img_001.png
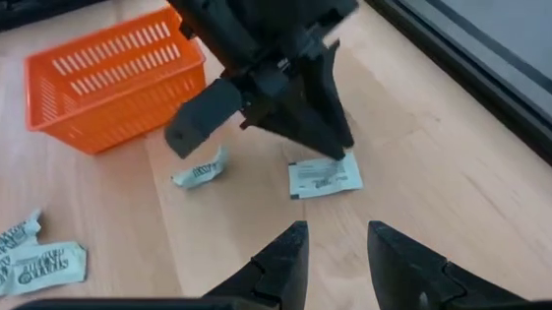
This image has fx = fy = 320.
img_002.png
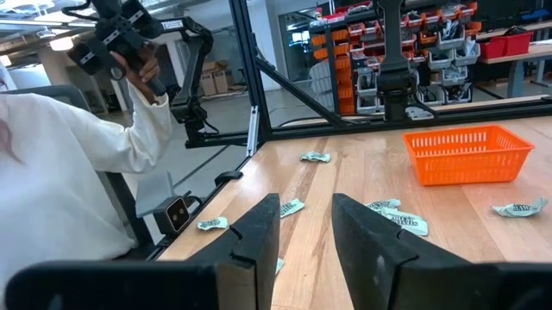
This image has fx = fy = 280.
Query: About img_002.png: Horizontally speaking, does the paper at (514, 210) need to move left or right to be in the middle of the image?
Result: left
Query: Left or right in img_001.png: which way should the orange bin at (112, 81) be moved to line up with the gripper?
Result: right
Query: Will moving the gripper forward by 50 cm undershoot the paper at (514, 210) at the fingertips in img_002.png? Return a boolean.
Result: false
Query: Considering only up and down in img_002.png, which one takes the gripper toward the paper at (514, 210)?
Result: down
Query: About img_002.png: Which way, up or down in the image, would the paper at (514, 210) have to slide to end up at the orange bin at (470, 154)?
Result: up
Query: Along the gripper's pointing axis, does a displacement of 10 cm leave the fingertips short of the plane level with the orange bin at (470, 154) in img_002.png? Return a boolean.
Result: true
